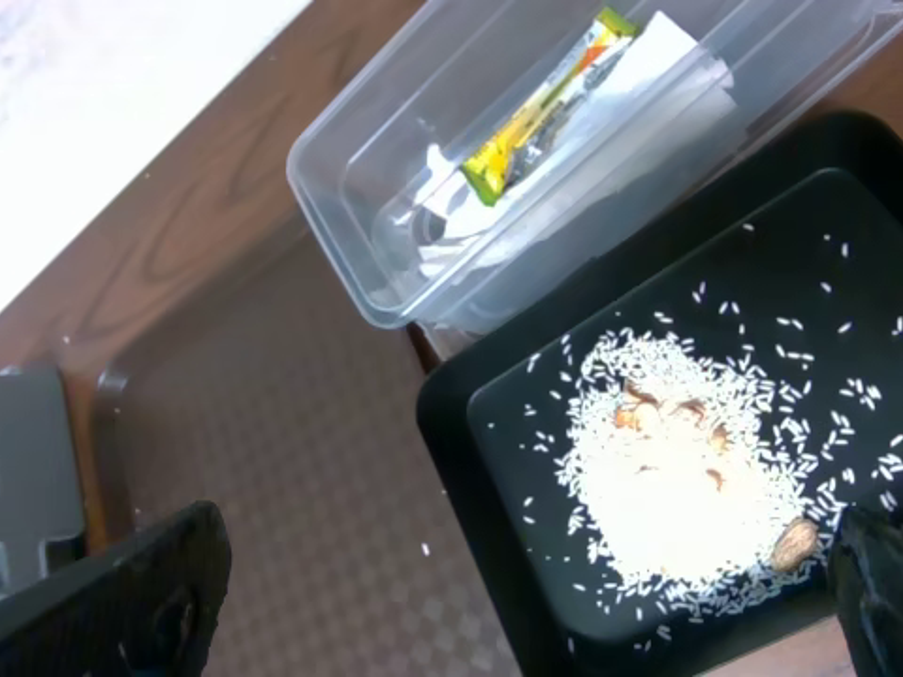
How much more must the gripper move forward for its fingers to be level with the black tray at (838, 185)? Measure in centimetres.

24.1 centimetres.

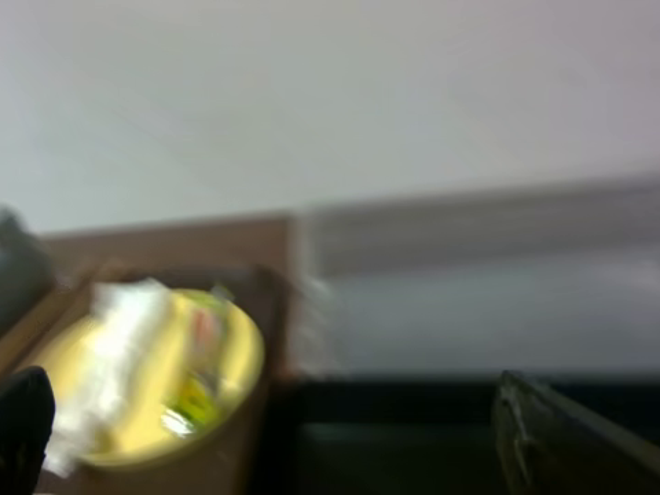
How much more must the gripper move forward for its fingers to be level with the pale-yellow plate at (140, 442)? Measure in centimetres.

15.2 centimetres.

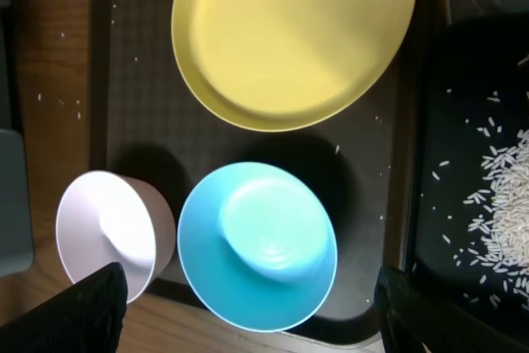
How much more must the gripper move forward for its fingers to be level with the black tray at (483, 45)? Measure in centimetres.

15.1 centimetres.

